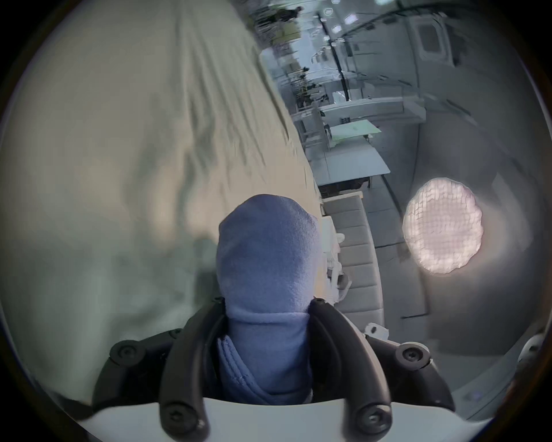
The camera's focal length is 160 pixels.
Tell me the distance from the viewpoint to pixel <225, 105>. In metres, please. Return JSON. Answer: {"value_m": 0.257}
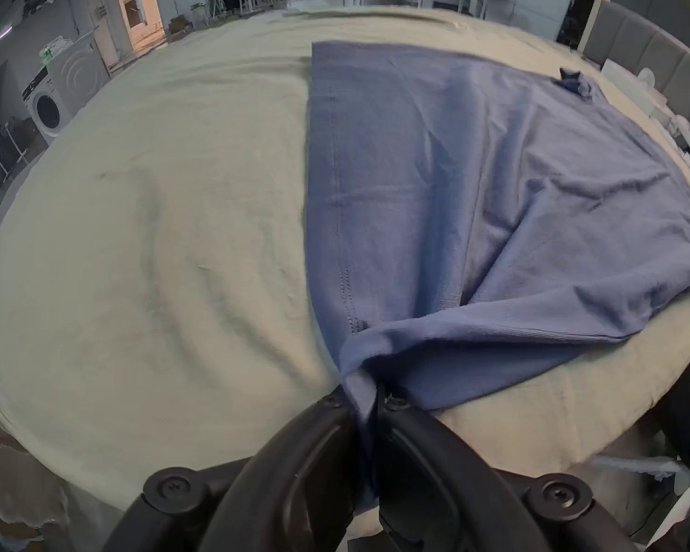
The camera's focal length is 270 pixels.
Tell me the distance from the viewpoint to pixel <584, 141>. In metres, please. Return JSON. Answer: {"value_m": 0.188}
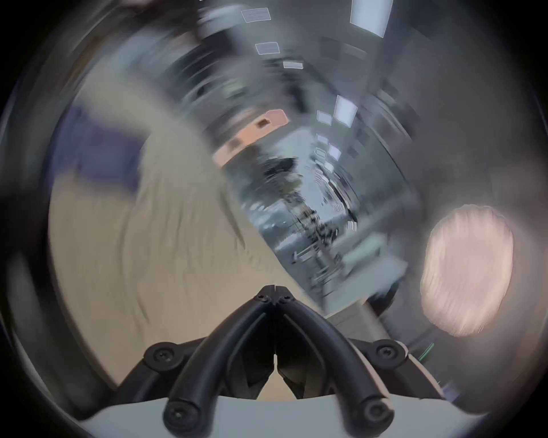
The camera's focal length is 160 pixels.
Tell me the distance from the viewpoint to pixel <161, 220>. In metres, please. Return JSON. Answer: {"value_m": 0.459}
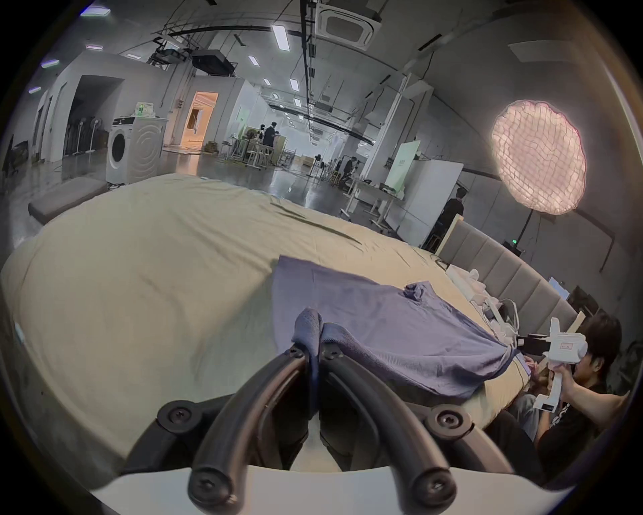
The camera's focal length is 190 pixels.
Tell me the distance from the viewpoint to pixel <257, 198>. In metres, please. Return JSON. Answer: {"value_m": 0.871}
